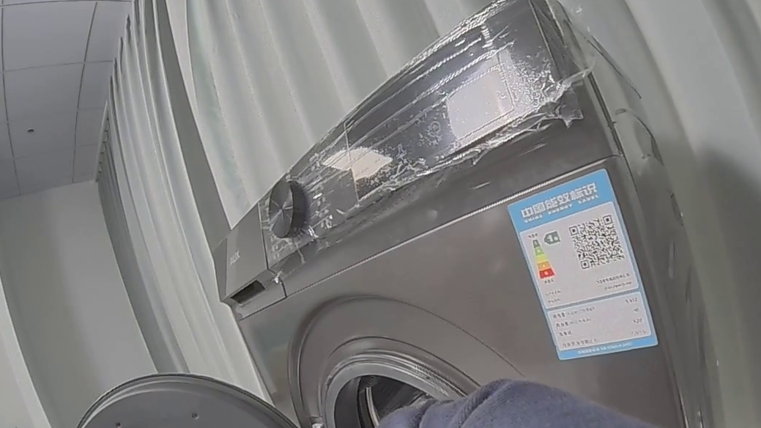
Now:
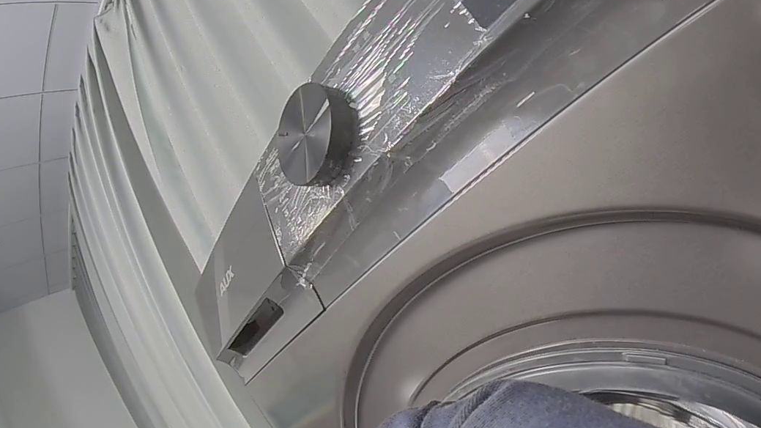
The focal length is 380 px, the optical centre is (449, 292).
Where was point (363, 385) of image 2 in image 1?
[304, 342]
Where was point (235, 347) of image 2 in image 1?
[234, 298]
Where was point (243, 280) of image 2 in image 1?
[244, 263]
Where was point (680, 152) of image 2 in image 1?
[432, 286]
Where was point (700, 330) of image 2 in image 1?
[447, 369]
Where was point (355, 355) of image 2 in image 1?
[300, 325]
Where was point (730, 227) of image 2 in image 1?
[454, 327]
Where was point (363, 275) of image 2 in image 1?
[306, 287]
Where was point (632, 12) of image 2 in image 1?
[421, 213]
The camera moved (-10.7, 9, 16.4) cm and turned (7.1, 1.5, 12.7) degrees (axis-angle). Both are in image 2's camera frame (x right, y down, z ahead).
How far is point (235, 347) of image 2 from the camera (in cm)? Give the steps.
Same point in image 1: (234, 298)
Lens distortion: too large to triangulate
Depth by eye ~ 35.0 cm
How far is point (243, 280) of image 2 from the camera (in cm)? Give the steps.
Same point in image 1: (244, 263)
Lens distortion: too large to triangulate
Depth by eye ~ 29.4 cm
